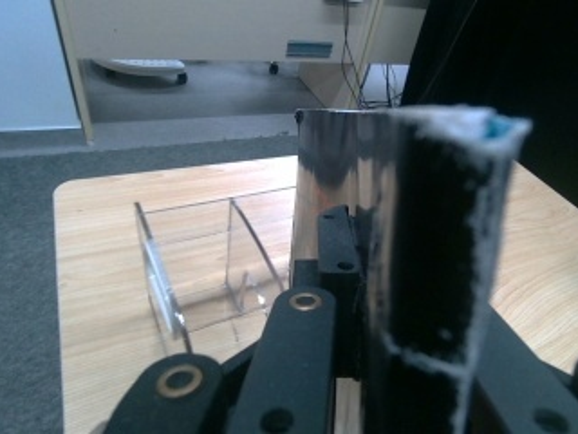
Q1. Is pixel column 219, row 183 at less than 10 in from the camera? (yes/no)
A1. No.

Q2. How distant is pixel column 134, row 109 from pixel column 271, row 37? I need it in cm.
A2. They're about 70.3 cm apart.

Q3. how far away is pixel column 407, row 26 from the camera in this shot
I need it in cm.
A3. Its depth is about 176.6 cm.

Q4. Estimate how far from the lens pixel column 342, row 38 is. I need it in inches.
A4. Close to 66.9 in.

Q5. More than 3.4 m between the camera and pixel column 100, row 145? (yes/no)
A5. No.

